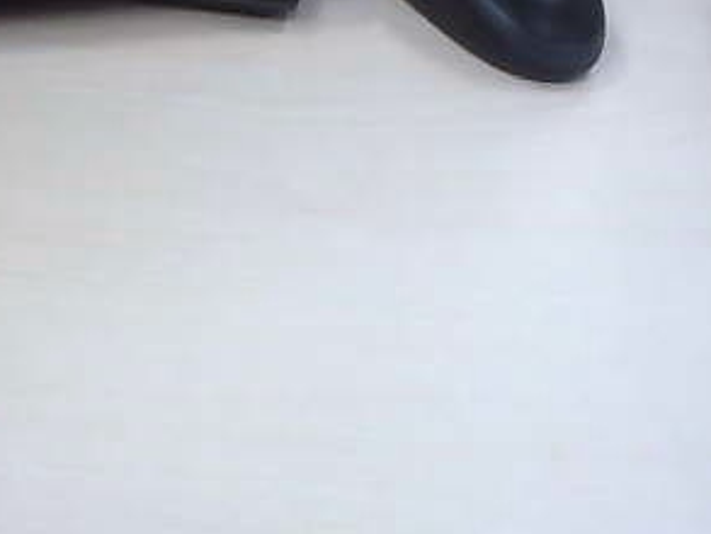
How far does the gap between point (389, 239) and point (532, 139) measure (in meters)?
0.08

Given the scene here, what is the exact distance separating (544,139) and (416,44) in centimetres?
7.0

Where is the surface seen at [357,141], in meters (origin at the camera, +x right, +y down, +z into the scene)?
(0.001, -0.042, 0.368)

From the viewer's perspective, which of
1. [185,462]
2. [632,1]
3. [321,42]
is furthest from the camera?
[632,1]

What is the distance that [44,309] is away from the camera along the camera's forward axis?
0.30m

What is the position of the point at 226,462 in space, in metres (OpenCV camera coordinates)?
(-0.031, 0.046, 0.267)

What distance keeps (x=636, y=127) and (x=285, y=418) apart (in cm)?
18.8

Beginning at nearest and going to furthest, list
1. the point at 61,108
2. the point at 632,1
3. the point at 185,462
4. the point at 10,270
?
the point at 185,462, the point at 10,270, the point at 61,108, the point at 632,1

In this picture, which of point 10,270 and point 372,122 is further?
point 372,122

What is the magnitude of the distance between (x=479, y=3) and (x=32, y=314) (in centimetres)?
20.5

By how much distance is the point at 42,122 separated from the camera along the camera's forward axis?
1.166 ft

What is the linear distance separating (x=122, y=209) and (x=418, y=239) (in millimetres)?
90

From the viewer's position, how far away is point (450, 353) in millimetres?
303

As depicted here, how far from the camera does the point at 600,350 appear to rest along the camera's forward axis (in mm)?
310

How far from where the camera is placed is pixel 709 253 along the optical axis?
0.35 meters

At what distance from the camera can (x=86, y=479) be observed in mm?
260

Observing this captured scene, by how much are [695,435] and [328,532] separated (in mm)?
101

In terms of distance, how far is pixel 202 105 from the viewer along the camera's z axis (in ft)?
1.22

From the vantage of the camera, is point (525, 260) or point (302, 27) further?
point (302, 27)

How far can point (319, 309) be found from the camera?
1.012ft

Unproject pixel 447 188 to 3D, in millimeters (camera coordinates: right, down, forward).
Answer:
(30, -26, 356)

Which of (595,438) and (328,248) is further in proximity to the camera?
(328,248)

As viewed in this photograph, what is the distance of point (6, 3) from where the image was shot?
1.331 feet
